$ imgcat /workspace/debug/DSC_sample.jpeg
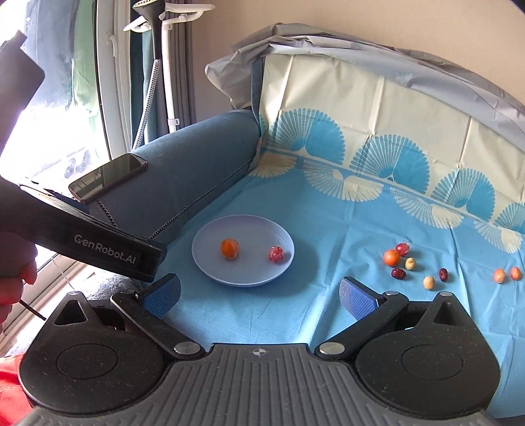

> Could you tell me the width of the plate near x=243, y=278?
Approximately 7.9 inches.
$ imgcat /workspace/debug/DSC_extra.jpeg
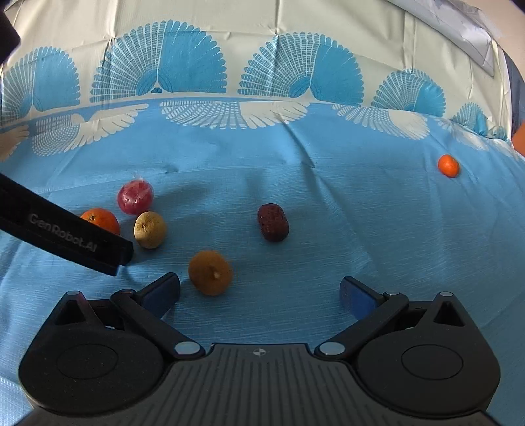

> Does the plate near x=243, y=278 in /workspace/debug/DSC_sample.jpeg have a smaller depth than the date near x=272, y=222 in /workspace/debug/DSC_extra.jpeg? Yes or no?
No.
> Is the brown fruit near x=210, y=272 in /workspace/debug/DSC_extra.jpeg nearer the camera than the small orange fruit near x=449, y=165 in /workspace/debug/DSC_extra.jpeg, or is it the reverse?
The brown fruit.
